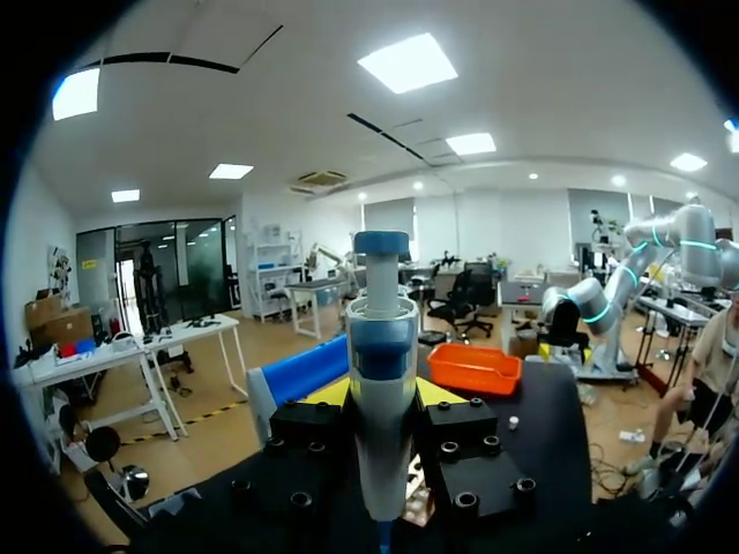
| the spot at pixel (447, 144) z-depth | 287.2 centimeters |
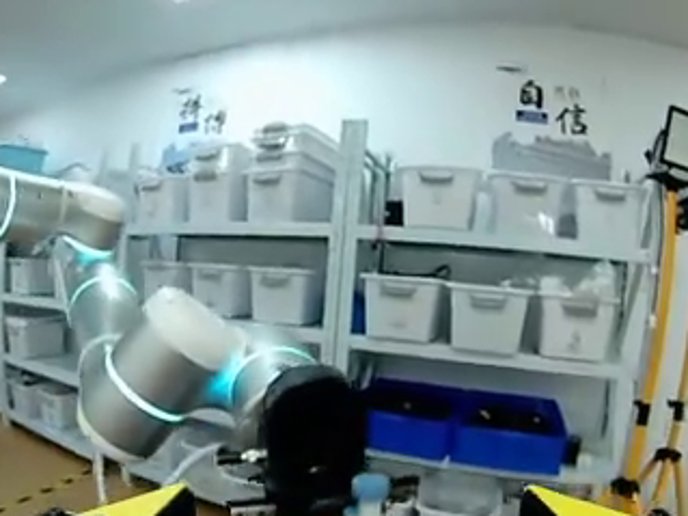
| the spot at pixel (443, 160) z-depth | 217.6 centimeters |
